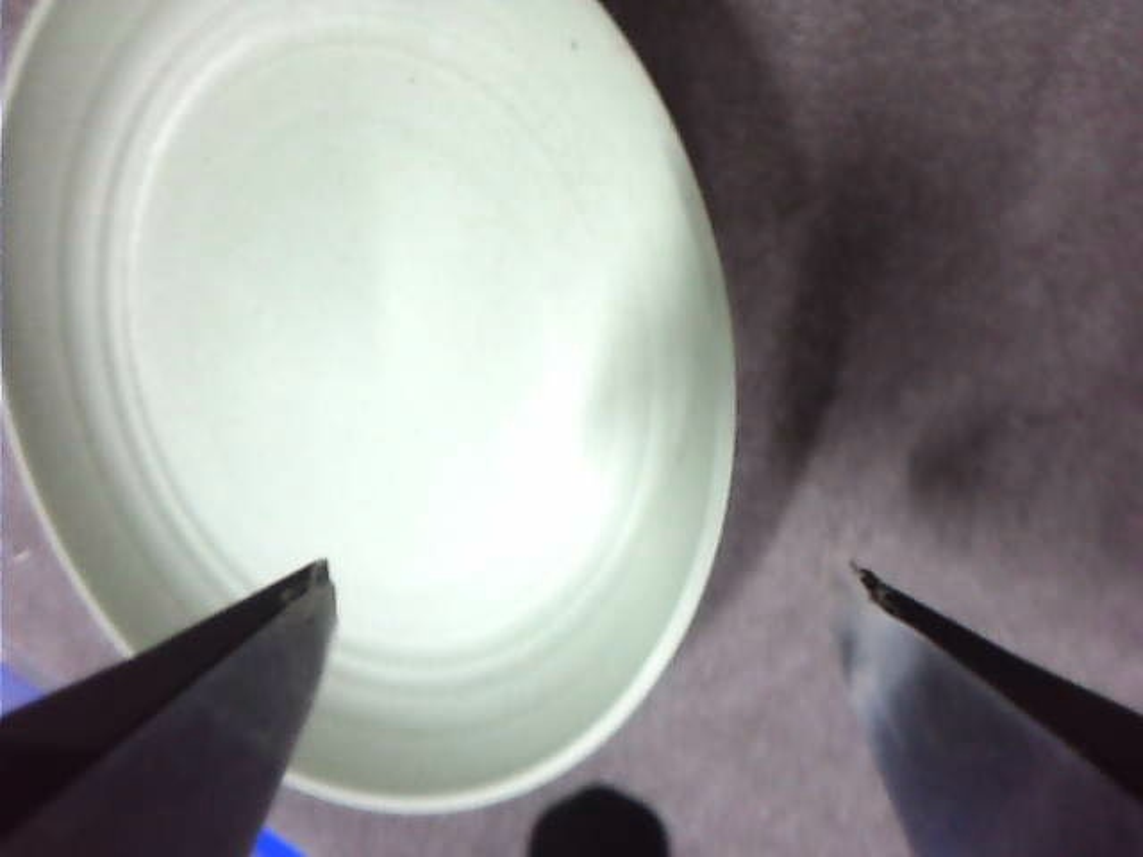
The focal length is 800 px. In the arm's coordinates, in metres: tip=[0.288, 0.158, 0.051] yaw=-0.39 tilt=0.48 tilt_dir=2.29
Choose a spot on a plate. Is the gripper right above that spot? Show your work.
Plate: pixel (367, 295)
Spot straight below the gripper: (651, 531)
Gap right in the picture ≈ -0.073 m
Gap up in the picture ≈ 0.046 m
Picture right, in the arm's axes = (cos(yaw), sin(yaw)) = (cos(-0.39), sin(-0.39)) = (0.925, -0.380)
Picture up, in the arm's axes = (-sin(yaw), cos(yaw)) = (0.380, 0.925)
Move = gap right × picture right + gap up × picture up = -0.073 × (0.925, -0.380) + 0.046 × (0.380, 0.925) = (-0.050, 0.070) m
New position = tip + move = (0.288, 0.158) + (-0.050, 0.070) = (0.238, 0.228) m
Distance to move = √((-0.050)² + 0.070²) = 0.086 m
Lined up (within 0.02 m)? 0.086 ≥ 0.02, so no
